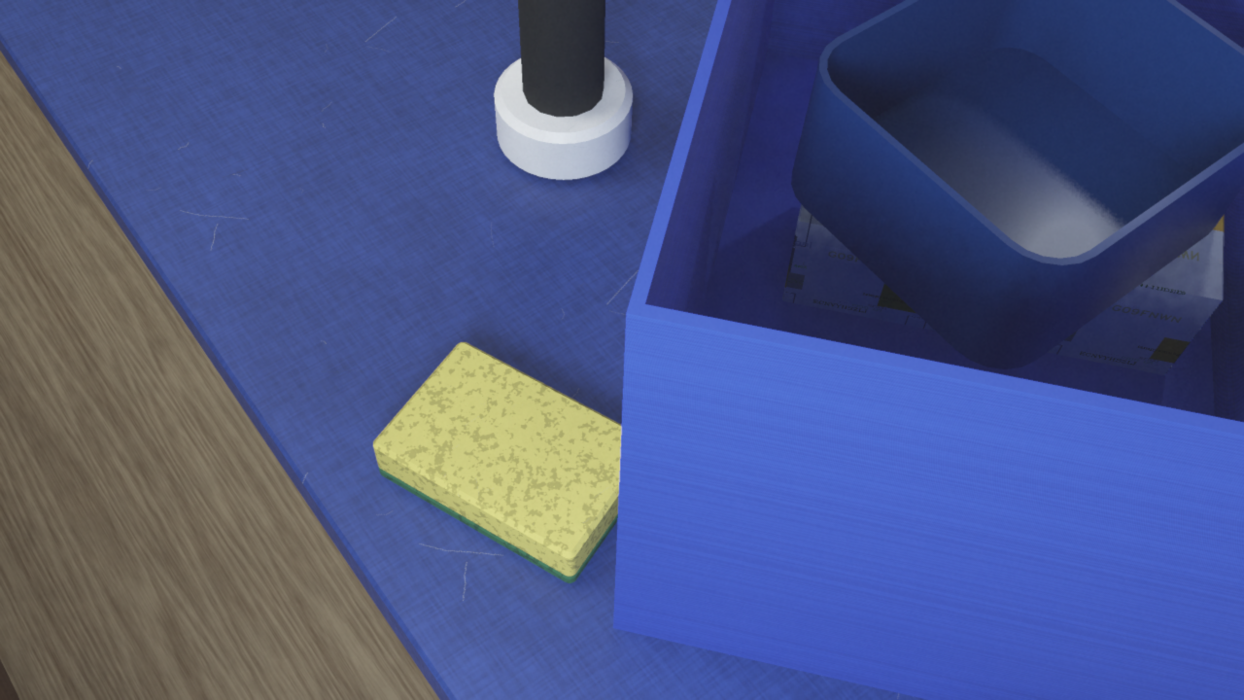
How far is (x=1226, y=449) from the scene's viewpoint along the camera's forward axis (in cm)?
36.3

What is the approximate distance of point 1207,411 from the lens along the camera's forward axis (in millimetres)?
624

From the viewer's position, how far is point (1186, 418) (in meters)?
0.360

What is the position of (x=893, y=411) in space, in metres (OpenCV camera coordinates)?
(0.081, 0.018, 0.385)

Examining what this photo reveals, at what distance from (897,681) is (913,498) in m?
0.143

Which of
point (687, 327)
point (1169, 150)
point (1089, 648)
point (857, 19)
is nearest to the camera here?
point (687, 327)

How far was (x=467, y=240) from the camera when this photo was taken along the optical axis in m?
0.681

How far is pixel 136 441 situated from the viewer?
1.694 metres

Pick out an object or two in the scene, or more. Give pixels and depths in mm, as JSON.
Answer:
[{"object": "sponge", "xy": [508, 460], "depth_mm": 572}]

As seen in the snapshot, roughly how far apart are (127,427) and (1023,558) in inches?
58.87

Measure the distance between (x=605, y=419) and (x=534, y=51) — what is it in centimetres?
20.0

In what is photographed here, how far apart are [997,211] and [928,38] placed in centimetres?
8.5

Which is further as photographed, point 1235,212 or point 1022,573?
point 1235,212

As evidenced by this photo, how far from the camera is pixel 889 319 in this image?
65.0cm

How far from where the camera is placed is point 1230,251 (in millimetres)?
647

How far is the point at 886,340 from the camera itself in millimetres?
645

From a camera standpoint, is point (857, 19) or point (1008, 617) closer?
point (1008, 617)

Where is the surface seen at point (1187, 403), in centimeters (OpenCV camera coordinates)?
(27.3, 2.6, 62.6)
